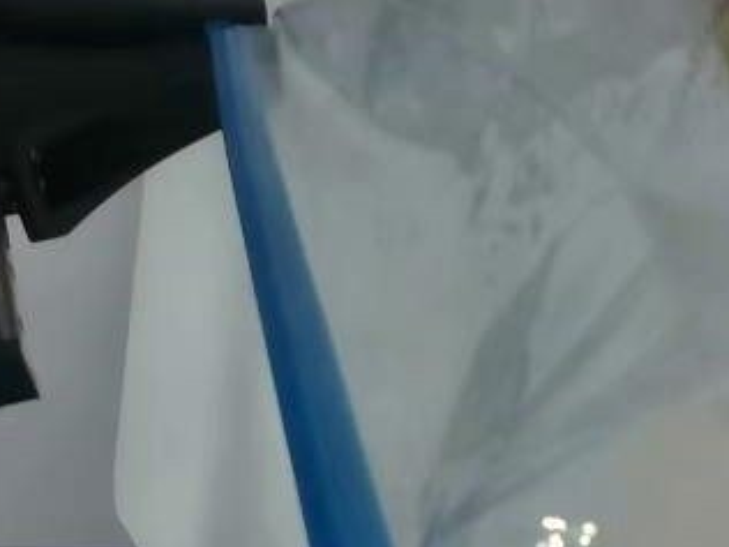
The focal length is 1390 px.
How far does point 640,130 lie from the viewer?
0.348 metres

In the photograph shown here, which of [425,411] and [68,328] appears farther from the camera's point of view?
[68,328]

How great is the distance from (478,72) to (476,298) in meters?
0.070

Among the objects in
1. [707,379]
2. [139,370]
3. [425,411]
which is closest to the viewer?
[707,379]

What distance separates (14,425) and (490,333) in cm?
48.5

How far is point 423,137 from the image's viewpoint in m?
0.452

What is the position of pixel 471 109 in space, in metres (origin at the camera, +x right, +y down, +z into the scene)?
(0.033, -0.050, 0.427)

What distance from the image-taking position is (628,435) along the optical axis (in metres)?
0.333

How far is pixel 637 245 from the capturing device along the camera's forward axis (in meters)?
0.341

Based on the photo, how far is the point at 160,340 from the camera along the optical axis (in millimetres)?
737

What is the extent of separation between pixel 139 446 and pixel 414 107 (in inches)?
14.43

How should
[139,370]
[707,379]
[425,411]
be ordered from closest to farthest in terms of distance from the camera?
[707,379] < [425,411] < [139,370]

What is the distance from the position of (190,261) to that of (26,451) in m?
0.199

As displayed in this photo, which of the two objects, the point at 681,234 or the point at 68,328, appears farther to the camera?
the point at 68,328

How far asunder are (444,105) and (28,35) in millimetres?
152

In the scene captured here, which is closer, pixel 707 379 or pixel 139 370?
pixel 707 379

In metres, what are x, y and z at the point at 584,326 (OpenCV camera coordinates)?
(0.056, 0.014, 0.354)

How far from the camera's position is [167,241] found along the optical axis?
29.24 inches

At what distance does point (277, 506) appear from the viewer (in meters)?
0.543

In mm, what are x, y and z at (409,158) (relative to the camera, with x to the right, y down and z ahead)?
(15, -38, 459)

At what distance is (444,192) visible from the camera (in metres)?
0.437

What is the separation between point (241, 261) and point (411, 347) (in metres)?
0.195

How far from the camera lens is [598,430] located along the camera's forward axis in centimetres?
34.3
